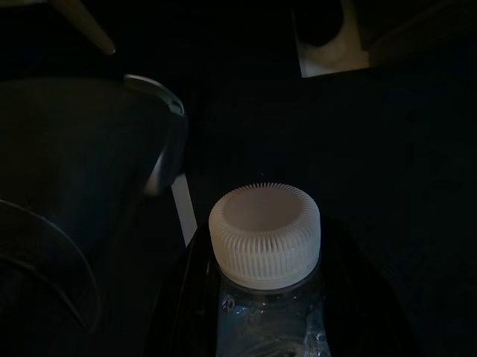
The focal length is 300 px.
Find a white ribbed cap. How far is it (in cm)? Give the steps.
Position in the image: (264, 224)
Endpoints: (213, 243), (320, 229)
Apparent span = √((320 - 213)² + (243 - 229)²) = 108 px
Physical span ≈ 2.6 cm
Distance = focal length × physical span / apparent span = 300 × 2.6 / 108 = 7.2 cm
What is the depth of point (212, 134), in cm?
59.4
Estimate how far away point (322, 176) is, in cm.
64.8
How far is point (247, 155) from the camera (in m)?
0.616
